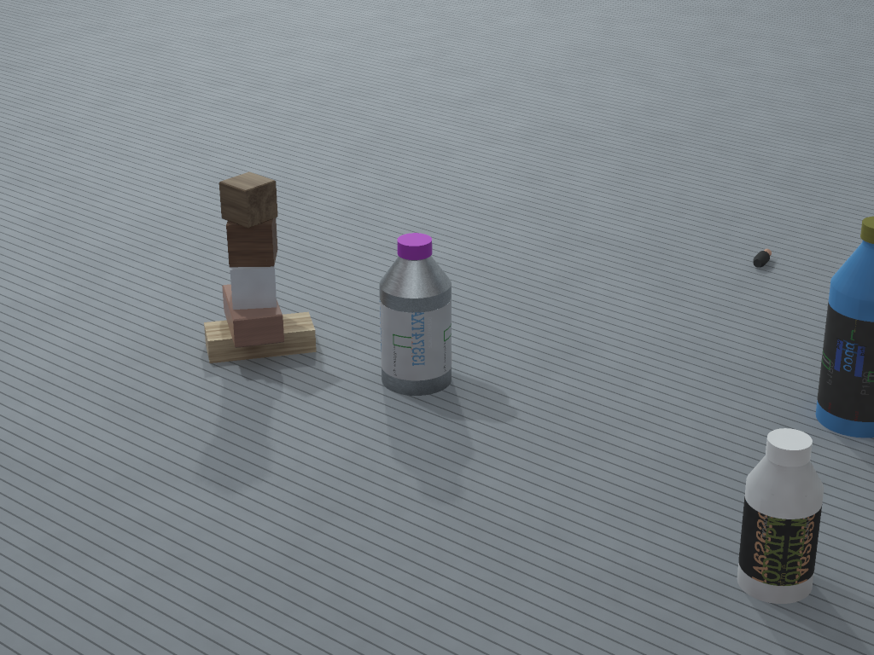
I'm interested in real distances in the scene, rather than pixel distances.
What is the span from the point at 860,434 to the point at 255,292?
1.777 ft

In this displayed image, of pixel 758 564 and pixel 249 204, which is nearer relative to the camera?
pixel 758 564

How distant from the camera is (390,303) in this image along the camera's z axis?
1.304 metres

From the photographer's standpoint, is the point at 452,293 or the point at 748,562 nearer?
the point at 748,562

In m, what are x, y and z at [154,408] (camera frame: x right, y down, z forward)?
(-0.246, 0.070, 1.317)

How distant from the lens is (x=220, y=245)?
5.414 ft

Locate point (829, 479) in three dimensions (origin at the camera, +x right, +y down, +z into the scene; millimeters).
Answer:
(311, 121, 1201)

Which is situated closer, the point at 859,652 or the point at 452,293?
the point at 859,652

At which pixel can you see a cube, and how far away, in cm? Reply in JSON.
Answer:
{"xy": [248, 199], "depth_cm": 133.1}

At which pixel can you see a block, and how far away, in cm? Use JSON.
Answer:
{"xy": [292, 344], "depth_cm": 140.4}

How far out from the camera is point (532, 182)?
1819mm

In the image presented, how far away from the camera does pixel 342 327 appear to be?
1.461 metres

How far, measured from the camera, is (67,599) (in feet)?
3.493

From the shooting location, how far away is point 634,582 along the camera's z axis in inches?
42.43

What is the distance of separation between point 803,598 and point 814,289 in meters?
0.541

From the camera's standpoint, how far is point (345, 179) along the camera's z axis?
1835 mm

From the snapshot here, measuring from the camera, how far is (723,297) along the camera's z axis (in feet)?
4.976

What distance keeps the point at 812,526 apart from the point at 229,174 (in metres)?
1.020

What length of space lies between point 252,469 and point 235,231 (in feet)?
0.786
